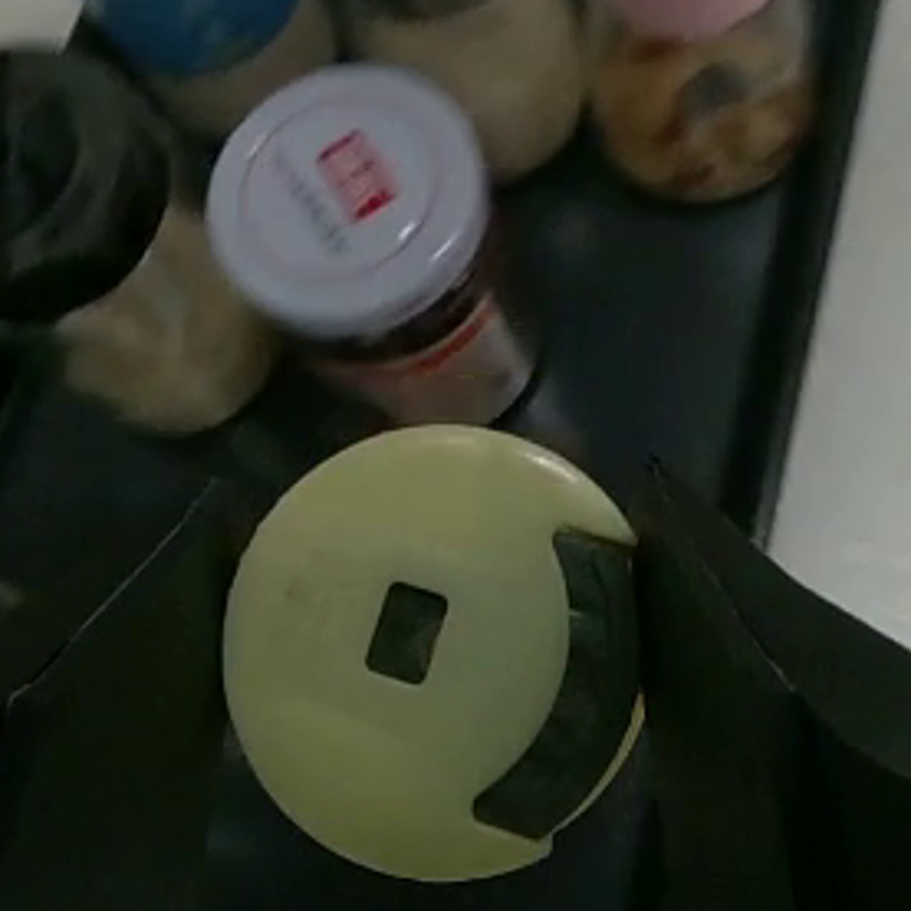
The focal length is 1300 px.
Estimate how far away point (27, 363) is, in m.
0.398
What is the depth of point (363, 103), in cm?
29.7
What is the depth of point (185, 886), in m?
0.117
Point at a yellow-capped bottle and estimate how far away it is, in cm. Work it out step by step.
Pixel: (432, 649)
Endpoints: (422, 433), (440, 879)
Apparent size = √((440 - 422)² + (879 - 433)²) = 446 px
Physical size ≈ 4.6 cm
Depth = focal length × physical size / apparent size = 1300 × 4.6 / 446 = 13.4 cm
